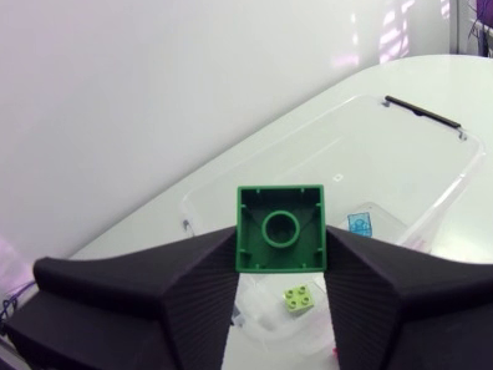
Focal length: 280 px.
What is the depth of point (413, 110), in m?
0.30
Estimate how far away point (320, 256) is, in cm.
10.1
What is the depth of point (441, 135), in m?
0.28
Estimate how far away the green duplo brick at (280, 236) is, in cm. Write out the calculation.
Real span ≈ 3.3 cm
Edge pixels: (280, 186), (280, 272)
Span in the image = 272 − 186 = 86 px
Distance from the camera = focal length × real span / span in the image = 280 × 3.3 / 86 = 10.7 cm
